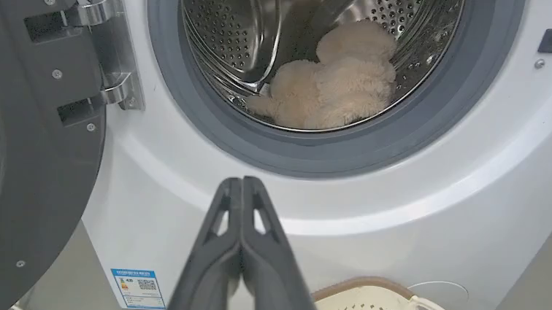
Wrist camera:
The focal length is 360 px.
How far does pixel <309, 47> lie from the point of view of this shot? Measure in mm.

About 709 millimeters

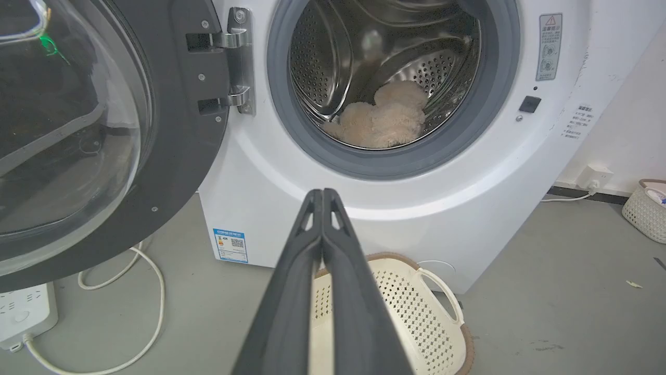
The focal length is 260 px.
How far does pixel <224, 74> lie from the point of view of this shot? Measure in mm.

About 314 millimeters

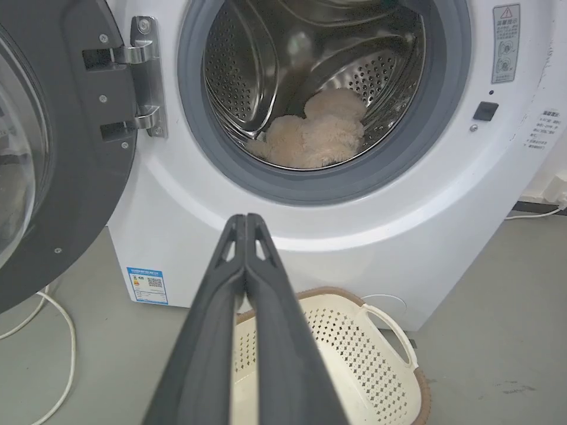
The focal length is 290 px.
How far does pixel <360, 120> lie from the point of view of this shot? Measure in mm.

About 565 millimeters

